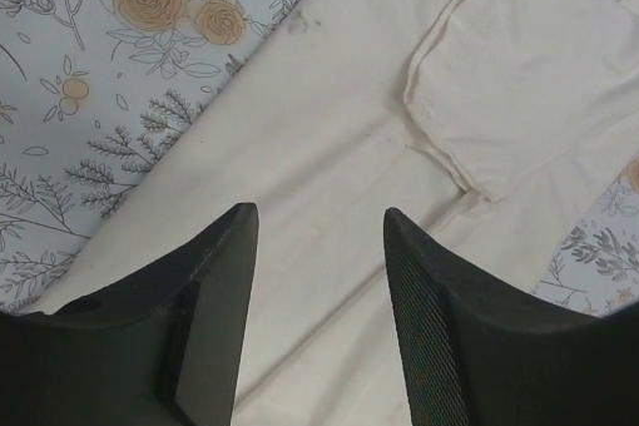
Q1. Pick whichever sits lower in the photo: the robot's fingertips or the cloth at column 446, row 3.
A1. the robot's fingertips

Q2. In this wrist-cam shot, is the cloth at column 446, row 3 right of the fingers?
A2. yes

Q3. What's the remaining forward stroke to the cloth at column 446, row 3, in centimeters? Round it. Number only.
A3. 21

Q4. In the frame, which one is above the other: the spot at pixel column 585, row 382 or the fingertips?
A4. the fingertips

